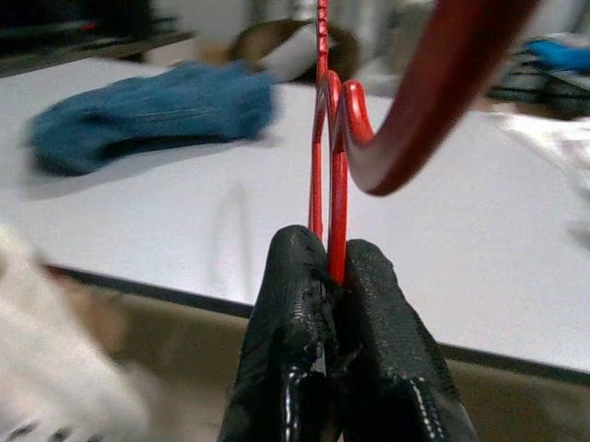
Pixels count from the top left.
- point-to-point distance point <518, 358>–point <37, 188> (mm): 443
- d(point <230, 186>, point <169, 174>) (mm): 73
- point <526, 297> distance from viewpoint (mm): 294
- depth of point <37, 188> (mm): 372
- estimated depth of point <518, 358> (mm): 247
